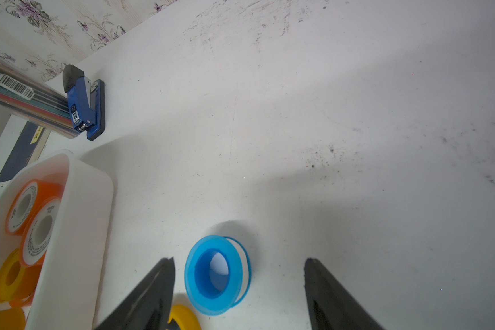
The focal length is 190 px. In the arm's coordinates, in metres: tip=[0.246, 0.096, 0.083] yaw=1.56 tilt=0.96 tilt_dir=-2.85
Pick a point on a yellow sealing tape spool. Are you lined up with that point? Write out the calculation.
Yellow sealing tape spool: at (8, 316)
Spot straight below the gripper: (273, 263)
Error right in the image ≈ -0.269 m
Error up in the image ≈ -0.050 m
Image right, in the arm's axes = (cos(yaw), sin(yaw)) = (cos(1.56), sin(1.56)) = (0.011, 1.000)
Image up, in the arm's axes = (-sin(yaw), cos(yaw)) = (-1.000, 0.011)
Move = error right × image right + error up × image up = -0.269 × (0.011, 1.000) + (-0.050) × (-1.000, 0.011) = (0.047, -0.270) m
New position = tip + move = (0.246, 0.096) + (0.047, -0.270) = (0.293, -0.174) m
Distance to move = √(0.047² + (-0.270)²) = 0.274 m
Lined up (within 0.02 m)? 0.274 ≥ 0.02, so no
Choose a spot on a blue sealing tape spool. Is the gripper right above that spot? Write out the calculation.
Blue sealing tape spool: at (211, 290)
Spot straight below the gripper: (273, 263)
Error right in the image ≈ -0.053 m
Error up in the image ≈ -0.021 m
Image right, in the arm's axes = (cos(yaw), sin(yaw)) = (cos(1.56), sin(1.56)) = (0.011, 1.000)
Image up, in the arm's axes = (-sin(yaw), cos(yaw)) = (-1.000, 0.011)
Move = error right × image right + error up × image up = -0.053 × (0.011, 1.000) + (-0.021) × (-1.000, 0.011) = (0.020, -0.053) m
New position = tip + move = (0.246, 0.096) + (0.020, -0.053) = (0.266, 0.043) m
Distance to move = √(0.020² + (-0.053)²) = 0.057 m
Lined up (within 0.02 m)? 0.057 ≥ 0.02, so no
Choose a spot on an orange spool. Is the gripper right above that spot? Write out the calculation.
Orange spool: at (38, 190)
Spot straight below the gripper: (273, 263)
Error right in the image ≈ -0.298 m
Error up in the image ≈ 0.077 m
Image right, in the arm's axes = (cos(yaw), sin(yaw)) = (cos(1.56), sin(1.56)) = (0.011, 1.000)
Image up, in the arm's axes = (-sin(yaw), cos(yaw)) = (-1.000, 0.011)
Move = error right × image right + error up × image up = -0.298 × (0.011, 1.000) + 0.077 × (-1.000, 0.011) = (-0.080, -0.297) m
New position = tip + move = (0.246, 0.096) + (-0.080, -0.297) = (0.166, -0.201) m
Distance to move = √((-0.080)² + (-0.297)²) = 0.308 m
Lined up (within 0.02 m)? 0.308 ≥ 0.02, so no
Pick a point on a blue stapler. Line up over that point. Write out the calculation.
Blue stapler: at (86, 92)
Spot straight below the gripper: (273, 263)
Error right in the image ≈ -0.333 m
Error up in the image ≈ 0.267 m
Image right, in the arm's axes = (cos(yaw), sin(yaw)) = (cos(1.56), sin(1.56)) = (0.011, 1.000)
Image up, in the arm's axes = (-sin(yaw), cos(yaw)) = (-1.000, 0.011)
Move = error right × image right + error up × image up = -0.333 × (0.011, 1.000) + 0.267 × (-1.000, 0.011) = (-0.271, -0.330) m
New position = tip + move = (0.246, 0.096) + (-0.271, -0.330) = (-0.025, -0.234) m
Distance to move = √((-0.271)² + (-0.330)²) = 0.427 m
Lined up before moving (within 0.02 m)? 0.427 ≥ 0.02, so no
